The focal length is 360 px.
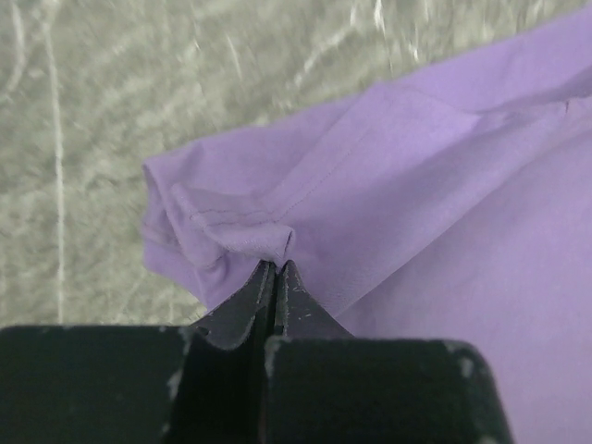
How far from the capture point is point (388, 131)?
212 millimetres

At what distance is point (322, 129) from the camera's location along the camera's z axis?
225mm

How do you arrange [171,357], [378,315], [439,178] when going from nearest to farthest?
[171,357]
[439,178]
[378,315]

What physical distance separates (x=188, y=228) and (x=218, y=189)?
3.1cm

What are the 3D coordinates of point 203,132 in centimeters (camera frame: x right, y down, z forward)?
(-5.9, -5.9, 23.3)

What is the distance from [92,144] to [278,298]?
197mm

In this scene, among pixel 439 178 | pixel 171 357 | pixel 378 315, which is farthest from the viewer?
pixel 378 315

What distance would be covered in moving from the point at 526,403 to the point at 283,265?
18.9cm

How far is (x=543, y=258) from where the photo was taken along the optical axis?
217 millimetres

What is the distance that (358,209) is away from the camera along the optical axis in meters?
0.213

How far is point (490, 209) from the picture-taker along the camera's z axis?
22.0 cm

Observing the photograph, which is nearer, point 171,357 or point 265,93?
point 171,357

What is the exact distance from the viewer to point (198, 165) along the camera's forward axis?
0.223 meters

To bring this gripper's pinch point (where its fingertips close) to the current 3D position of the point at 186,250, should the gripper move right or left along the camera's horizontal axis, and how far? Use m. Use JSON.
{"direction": "left", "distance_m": 0.057}

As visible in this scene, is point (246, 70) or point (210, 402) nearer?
point (210, 402)

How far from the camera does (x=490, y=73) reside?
0.715 feet

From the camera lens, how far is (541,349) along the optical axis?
215 millimetres

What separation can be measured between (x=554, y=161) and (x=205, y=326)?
23.1 centimetres

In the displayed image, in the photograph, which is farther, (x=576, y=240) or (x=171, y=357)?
(x=576, y=240)

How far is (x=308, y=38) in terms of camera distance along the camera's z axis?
9.07 inches

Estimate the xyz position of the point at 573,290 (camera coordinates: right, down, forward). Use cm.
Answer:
(16.7, 4.0, 21.4)

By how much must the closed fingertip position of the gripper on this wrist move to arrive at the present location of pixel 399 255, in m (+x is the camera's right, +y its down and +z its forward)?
(0.063, 0.000, 0.049)

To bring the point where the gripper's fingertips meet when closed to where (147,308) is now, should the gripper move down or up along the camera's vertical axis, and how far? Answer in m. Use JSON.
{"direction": "down", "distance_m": 0.037}

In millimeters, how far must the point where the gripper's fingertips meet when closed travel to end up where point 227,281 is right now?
79

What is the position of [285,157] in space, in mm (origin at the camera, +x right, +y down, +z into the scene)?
(-6, -41, 225)

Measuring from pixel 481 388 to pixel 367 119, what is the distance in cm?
20.2

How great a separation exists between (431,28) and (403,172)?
98mm
